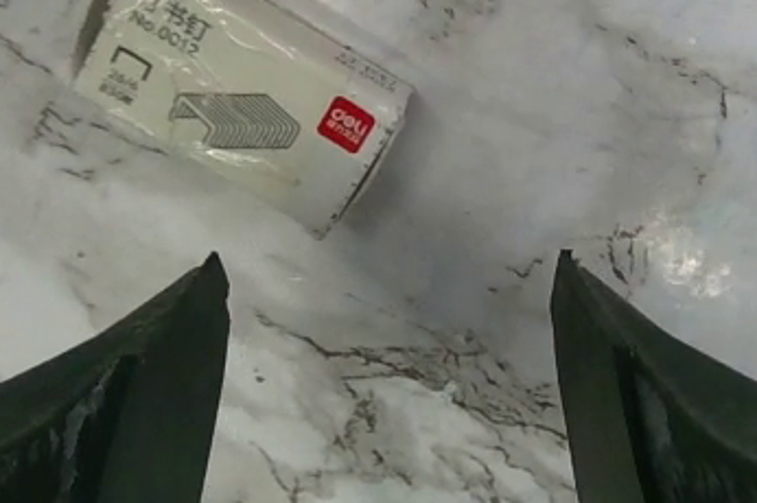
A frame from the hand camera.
left or right for the staples

Left

How deep is the staples relative to the fingertips, in the gripper's pointing direction?

About 0.030 meters

